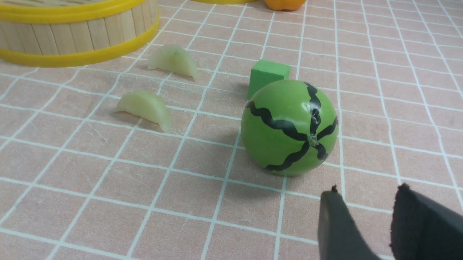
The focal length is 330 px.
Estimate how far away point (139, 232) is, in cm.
23.5
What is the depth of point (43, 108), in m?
0.33
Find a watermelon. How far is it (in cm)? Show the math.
Position in the image: (290, 128)
Endpoints: (246, 105), (333, 149)
Size in pixels = √((333 − 246)² + (149 − 105)²) = 97 px
Physical size ≈ 7.6 cm
Depth = focal length × physical size / size in pixels = 330 × 7.6 / 97 = 25.9 cm
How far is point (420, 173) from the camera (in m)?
0.30
